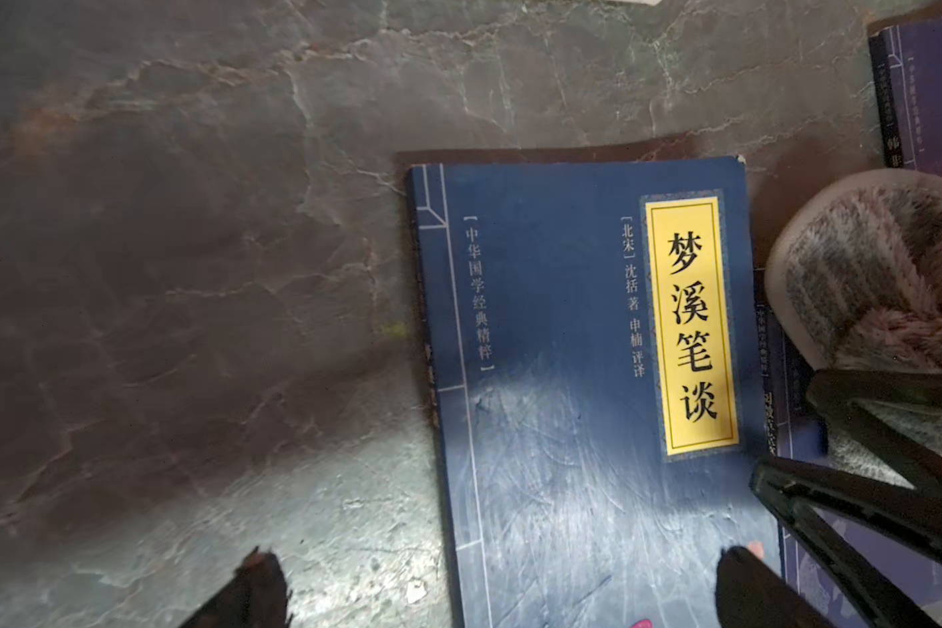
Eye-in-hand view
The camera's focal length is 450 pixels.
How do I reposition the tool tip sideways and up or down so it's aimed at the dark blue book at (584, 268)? right 3.1 cm, up 2.6 cm
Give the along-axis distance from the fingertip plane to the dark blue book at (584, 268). 9.8 cm
